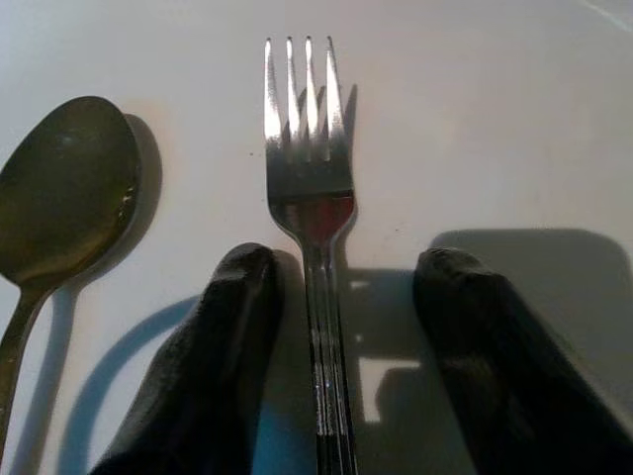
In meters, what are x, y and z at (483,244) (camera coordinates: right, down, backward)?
(0.044, 0.003, -0.106)

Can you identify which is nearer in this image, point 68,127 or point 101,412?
point 101,412

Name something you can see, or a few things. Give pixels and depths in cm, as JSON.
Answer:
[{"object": "silver fork", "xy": [309, 167], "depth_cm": 12.1}]

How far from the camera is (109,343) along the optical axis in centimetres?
9.3

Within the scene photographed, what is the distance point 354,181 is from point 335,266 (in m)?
0.03

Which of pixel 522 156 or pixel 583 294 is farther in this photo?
pixel 522 156

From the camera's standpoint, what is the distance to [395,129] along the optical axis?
0.12 meters

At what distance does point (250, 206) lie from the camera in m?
0.11

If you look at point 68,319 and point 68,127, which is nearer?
point 68,319

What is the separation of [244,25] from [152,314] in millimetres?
118

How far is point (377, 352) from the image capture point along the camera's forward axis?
92 millimetres

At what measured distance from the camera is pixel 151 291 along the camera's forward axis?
0.325ft

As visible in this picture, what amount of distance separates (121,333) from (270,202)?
1.96 inches

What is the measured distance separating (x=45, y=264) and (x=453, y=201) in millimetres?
108

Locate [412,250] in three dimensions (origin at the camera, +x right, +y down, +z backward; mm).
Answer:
(25, 5, -105)

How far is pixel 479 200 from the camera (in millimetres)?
113

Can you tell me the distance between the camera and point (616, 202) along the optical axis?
4.42 inches

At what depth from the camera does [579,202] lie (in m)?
0.11
